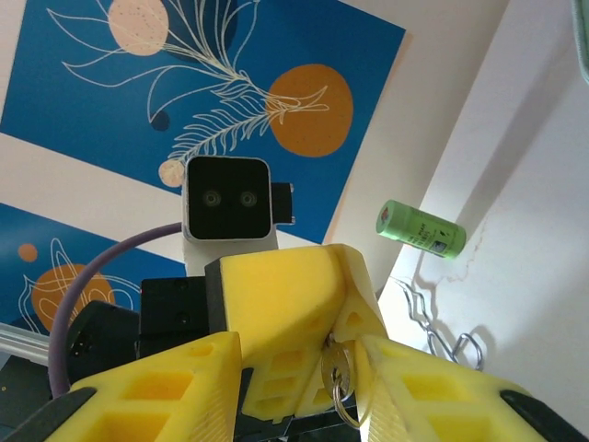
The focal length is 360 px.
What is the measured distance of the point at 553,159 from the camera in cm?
37.4

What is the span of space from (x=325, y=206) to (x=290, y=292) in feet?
1.945

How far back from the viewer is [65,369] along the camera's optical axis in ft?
0.592

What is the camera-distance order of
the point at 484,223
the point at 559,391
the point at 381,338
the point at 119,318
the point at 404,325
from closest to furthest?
the point at 381,338
the point at 119,318
the point at 559,391
the point at 484,223
the point at 404,325

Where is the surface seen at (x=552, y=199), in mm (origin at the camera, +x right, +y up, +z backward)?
(259, 22, -357)

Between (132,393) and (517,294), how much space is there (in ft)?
1.284

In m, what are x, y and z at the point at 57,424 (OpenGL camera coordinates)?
(-0.036, -0.031, -0.055)

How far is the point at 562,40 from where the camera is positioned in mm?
425

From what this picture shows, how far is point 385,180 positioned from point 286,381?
611 mm

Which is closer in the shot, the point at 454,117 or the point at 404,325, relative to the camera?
the point at 404,325

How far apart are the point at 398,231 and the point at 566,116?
0.709 ft

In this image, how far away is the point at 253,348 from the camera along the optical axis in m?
0.093

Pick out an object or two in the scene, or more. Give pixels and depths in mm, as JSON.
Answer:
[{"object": "small thin silvery metal key", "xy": [337, 373], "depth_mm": 95}]

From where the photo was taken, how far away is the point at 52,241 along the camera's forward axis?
2.218ft

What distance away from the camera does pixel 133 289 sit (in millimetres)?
704

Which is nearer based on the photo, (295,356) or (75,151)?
(295,356)

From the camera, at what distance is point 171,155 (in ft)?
2.148

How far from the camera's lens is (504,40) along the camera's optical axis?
0.555m
